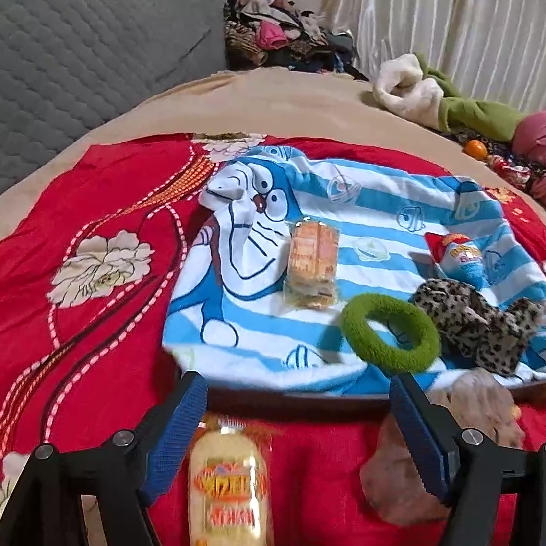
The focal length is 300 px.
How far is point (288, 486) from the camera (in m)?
0.145
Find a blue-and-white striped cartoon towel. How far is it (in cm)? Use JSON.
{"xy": [355, 196], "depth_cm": 30.9}
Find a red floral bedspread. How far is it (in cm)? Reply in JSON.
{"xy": [61, 352], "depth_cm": 16.1}
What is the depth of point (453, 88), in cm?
77.6
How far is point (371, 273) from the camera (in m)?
0.268
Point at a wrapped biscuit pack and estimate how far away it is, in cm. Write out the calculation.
Location: (312, 264)
Endpoints: (287, 263), (336, 265)
Apparent span = sqrt((336 - 287)**2 + (265 - 263)**2) = 49 px
Real span ~ 3.8 cm
Distance from the camera = focal length * real span / apparent span = 300 * 3.8 / 49 = 23.3 cm
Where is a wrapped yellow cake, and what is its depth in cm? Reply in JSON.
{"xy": [227, 499], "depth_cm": 11.6}
